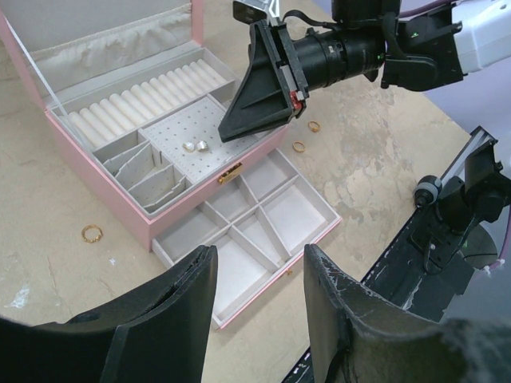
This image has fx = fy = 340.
Depth-wise, along the approach, the pink box near [132, 89] lies in front of the fingers by 30.2 cm.
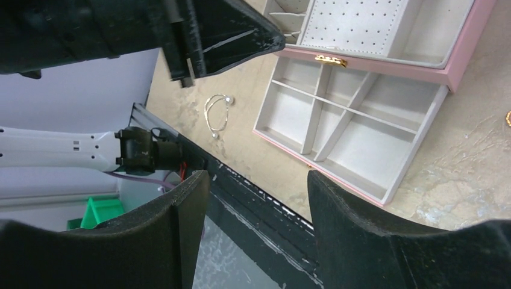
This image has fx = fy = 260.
Depth-wise, along the approach, the drawer near [346, 117] lies in front of the fingers by 15.2 cm.
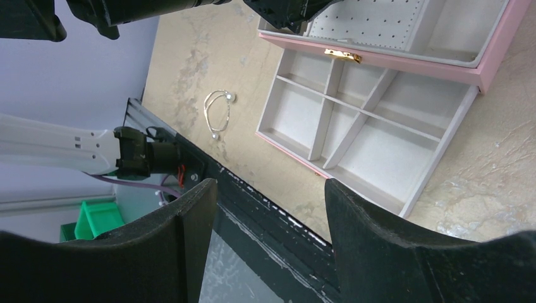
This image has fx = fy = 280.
Depth-wise, along the approach, the drawer near [363, 120] lies in front of the fingers by 13.9 cm.
